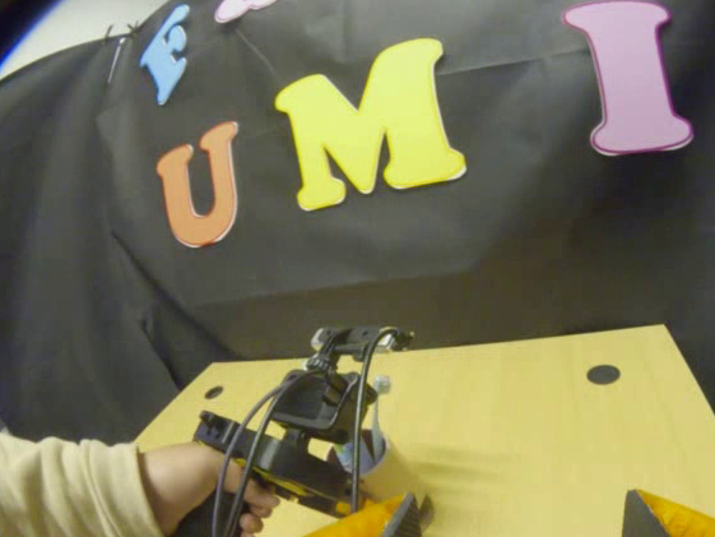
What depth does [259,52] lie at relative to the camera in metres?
0.834

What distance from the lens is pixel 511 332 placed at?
2.397ft

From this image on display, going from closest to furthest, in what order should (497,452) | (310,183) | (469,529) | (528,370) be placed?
(469,529)
(497,452)
(528,370)
(310,183)

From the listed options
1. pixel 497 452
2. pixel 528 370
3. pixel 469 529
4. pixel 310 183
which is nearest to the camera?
pixel 469 529

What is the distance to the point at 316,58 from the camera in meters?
0.759

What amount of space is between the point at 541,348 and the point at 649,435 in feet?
1.044

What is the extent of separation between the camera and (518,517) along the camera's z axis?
0.355m

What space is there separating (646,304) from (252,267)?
859 mm

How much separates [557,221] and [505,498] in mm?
487

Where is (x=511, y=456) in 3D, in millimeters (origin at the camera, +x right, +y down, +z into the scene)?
(187, 281, 458)

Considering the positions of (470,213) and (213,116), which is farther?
(213,116)

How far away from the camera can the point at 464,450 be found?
506 mm

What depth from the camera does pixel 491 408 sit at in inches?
22.54

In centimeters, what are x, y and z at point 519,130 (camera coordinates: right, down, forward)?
(23.8, -25.9, 59.2)

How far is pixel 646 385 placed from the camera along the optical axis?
1.535 feet

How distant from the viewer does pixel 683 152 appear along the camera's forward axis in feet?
1.510

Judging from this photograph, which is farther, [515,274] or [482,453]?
[515,274]

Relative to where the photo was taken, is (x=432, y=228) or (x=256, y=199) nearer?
(x=432, y=228)

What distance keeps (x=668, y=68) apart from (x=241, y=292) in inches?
40.62

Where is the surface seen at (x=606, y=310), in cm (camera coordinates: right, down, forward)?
(43.8, 8.0, 62.7)

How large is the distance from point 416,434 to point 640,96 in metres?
0.691

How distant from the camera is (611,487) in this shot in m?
0.333

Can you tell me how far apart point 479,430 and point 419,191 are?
1.536 feet
